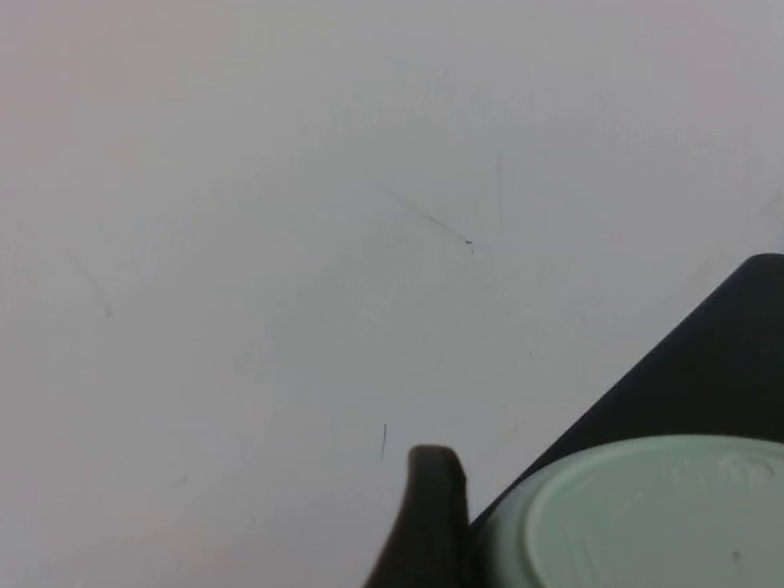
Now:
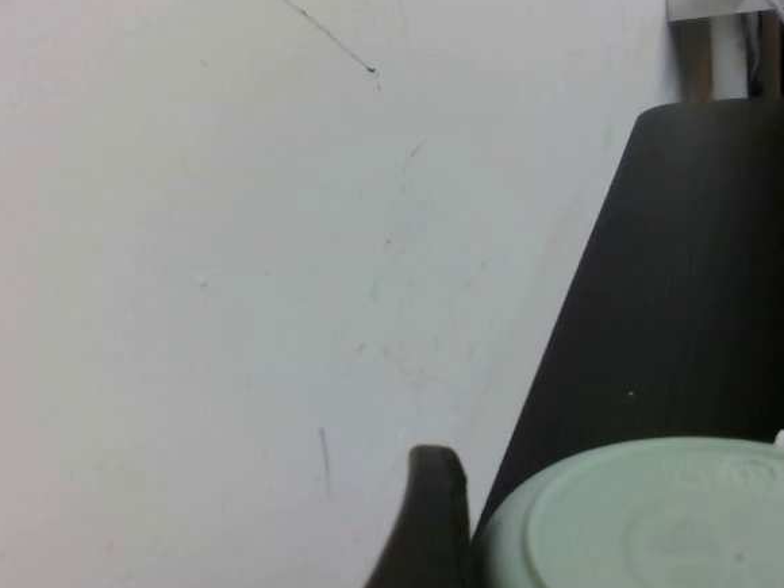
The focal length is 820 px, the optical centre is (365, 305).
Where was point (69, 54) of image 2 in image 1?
[291, 269]
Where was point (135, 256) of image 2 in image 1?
[298, 347]
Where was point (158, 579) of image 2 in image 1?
[276, 483]
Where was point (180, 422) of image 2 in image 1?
[301, 419]
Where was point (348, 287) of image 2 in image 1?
[407, 369]
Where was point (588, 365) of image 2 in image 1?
[590, 442]
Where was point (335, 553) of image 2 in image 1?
[367, 502]
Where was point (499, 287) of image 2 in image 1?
[527, 378]
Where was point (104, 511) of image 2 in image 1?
[261, 448]
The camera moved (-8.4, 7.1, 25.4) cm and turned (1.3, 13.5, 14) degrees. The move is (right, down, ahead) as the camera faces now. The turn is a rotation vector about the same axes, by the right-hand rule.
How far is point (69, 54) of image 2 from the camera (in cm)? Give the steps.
Same point in image 1: (291, 269)
Lens distortion: small
With the camera's turn undone = (291, 269) rotated by (-1.3, -13.5, -14) degrees = (86, 330)
Disparity in y = 330 − 54 = 276 px
Pixels from centre = 330 − 305 = 25 px
Depth = (focal length × move down − pixels from centre × move ahead) / disparity = (820 × 7.1 − 25 × 25.4) / 276 = (5822 − 635) / 276 = 5187 / 276 = 18.8 cm
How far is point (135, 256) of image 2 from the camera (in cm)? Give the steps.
Same point in image 1: (298, 347)
Lens distortion: small
With the camera's turn undone = (298, 347) rotated by (-1.3, -13.5, -14) degrees = (113, 408)
Disparity in y = 408 − 256 = 152 px
Pixels from centre = 408 − 305 = 103 px
Depth = (focal length × move down − pixels from centre × move ahead) / disparity = (820 × 7.1 − 103 × 25.4) / 152 = (5822 − 2616.2) / 152 = 3205.8 / 152 = 21.1 cm
